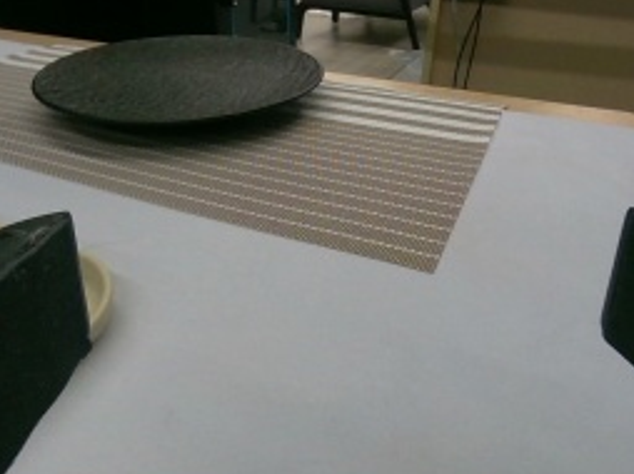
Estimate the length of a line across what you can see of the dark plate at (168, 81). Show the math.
Physical size ~ 20.4 cm
Opposite edges: (33, 85), (322, 74)
Apparent size = sqrt((322 - 33)**2 + (85 - 74)**2) = 289 px
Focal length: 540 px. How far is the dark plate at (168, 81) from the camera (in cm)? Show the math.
Depth = focal length * physical size / apparent size = 540 * 20.4 / 289 = 38.1 cm
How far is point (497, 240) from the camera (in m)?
0.258
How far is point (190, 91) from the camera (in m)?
0.406
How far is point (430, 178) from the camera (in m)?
0.311
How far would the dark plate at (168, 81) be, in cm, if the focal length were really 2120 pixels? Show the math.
Depth = focal length * physical size / apparent size = 2120 * 20.4 / 289 = 149.6 cm
